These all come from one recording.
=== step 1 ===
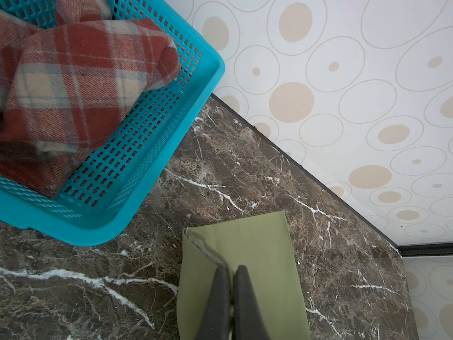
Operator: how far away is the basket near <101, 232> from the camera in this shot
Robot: about 6.8 inches
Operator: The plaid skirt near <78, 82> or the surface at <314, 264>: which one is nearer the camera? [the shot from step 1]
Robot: the plaid skirt near <78, 82>
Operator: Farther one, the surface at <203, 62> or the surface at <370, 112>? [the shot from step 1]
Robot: the surface at <370, 112>
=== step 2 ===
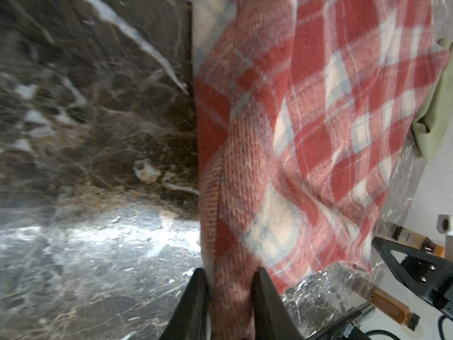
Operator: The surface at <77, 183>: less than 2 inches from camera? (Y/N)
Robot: N
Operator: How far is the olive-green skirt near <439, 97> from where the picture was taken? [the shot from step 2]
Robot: about 14.9 inches
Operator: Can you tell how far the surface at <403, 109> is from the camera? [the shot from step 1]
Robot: about 15.7 inches
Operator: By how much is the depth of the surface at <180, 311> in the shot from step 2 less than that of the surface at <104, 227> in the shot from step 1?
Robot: 4.2 inches
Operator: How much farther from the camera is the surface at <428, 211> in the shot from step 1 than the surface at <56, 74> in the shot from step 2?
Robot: 19.4 inches
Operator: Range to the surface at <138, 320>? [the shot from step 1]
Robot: about 9.8 inches
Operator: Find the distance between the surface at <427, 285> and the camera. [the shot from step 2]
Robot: about 11.1 inches
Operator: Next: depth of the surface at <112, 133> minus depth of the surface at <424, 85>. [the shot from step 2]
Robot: about -9.2 inches
